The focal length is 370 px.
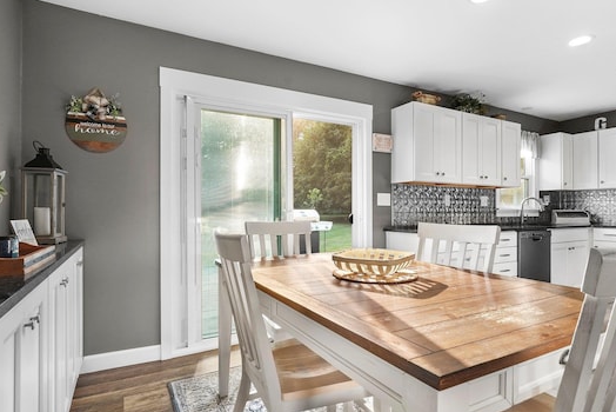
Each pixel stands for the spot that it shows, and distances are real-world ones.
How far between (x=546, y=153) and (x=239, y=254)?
5.57 metres

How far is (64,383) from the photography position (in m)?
1.70

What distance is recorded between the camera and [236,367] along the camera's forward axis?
2.62 metres

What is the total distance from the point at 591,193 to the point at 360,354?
596 cm

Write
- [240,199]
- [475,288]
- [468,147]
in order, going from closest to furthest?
[475,288], [240,199], [468,147]

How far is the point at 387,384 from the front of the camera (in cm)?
85

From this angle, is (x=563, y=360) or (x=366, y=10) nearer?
(x=563, y=360)

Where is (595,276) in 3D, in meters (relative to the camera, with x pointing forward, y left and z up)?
(0.61, -0.48, -0.12)

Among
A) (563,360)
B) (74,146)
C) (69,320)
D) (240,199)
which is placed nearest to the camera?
(563,360)

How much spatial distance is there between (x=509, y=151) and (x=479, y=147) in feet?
1.94

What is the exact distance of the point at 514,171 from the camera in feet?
15.0

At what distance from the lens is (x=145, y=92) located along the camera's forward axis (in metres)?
2.72

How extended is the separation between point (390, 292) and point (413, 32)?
2.29 metres

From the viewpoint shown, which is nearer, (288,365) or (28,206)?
(288,365)

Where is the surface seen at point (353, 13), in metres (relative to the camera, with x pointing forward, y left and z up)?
(2.57, -0.32, 1.34)

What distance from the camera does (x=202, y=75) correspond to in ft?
9.54

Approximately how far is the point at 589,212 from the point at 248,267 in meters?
5.97

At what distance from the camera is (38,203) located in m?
2.18

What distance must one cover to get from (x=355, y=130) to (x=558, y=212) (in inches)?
128

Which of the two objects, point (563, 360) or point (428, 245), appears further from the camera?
point (428, 245)

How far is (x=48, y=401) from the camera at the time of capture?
138 centimetres

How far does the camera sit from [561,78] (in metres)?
3.79

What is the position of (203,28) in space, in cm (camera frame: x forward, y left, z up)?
(278, 78, 133)
